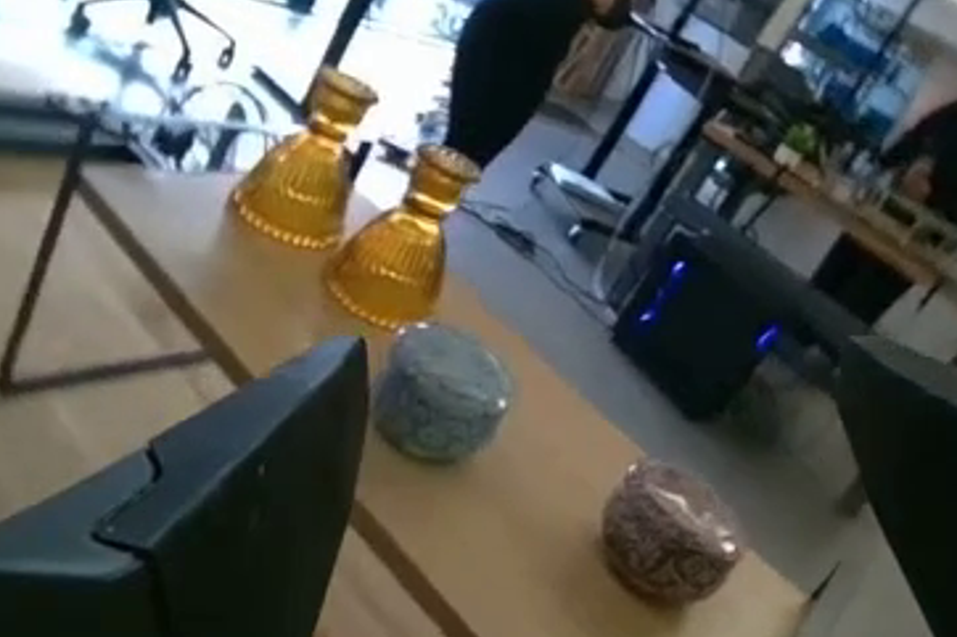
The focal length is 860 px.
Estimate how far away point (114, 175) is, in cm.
45.5
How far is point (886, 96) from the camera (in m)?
4.247
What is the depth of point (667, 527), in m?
0.364
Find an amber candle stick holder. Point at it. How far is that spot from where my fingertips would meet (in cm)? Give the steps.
Where the fingertips would meet: at (623, 369), depth: about 10.9 cm
Amber candle stick holder: at (292, 194), depth: about 49.0 cm
Ahead = object depth - fingertip depth = 49.0 - 10.9 = 38.1 cm
Right of the fingertips: about -15.3 cm
Down from the fingertips: about -3.5 cm
Distance = sqrt(ahead^2 + right^2 + down^2) = sqrt(38.1^2 + (-15.3)^2 + (-3.5)^2) = 41.2 cm
